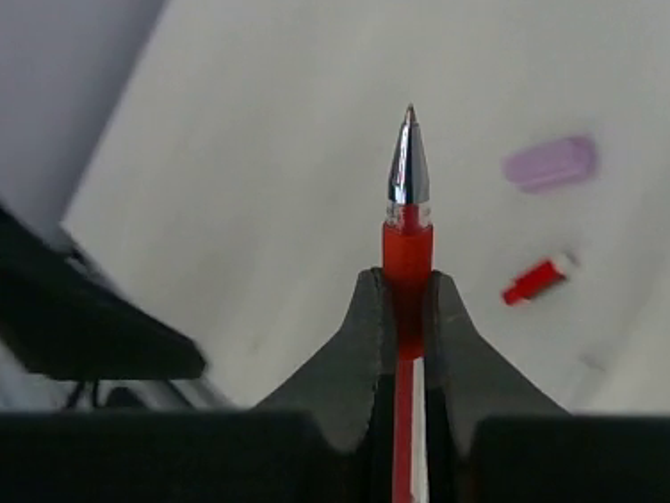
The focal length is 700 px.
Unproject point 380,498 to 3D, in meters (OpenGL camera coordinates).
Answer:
(0.004, -0.018, -0.053)

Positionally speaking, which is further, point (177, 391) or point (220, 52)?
point (220, 52)

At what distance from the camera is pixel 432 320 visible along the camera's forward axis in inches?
4.44

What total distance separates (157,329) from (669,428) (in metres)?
0.21

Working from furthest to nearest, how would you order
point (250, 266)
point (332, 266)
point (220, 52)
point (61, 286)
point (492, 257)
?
point (220, 52) → point (250, 266) → point (332, 266) → point (492, 257) → point (61, 286)

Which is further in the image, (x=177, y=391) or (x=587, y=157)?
(x=177, y=391)

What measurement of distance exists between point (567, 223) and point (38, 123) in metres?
0.50

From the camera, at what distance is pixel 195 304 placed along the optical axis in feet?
1.75

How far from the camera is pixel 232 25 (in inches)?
22.28

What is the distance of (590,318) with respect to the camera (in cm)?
33.7

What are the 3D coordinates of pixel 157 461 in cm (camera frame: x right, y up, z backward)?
(-0.8, -1.0, -3.4)

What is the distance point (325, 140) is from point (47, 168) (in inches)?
12.92

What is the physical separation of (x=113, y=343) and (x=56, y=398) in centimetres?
37.2

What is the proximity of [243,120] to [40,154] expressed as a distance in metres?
0.24

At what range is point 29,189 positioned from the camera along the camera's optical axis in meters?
0.68

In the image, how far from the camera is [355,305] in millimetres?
122

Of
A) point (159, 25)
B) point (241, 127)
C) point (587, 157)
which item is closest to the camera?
point (587, 157)

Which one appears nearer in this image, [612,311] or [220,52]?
[612,311]

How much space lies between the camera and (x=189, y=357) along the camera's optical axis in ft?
0.76

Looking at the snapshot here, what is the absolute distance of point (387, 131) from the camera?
442 mm

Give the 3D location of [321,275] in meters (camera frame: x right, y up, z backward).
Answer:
(-0.008, -0.015, -0.458)

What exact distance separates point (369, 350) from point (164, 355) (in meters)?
0.15

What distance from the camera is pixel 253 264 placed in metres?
0.50
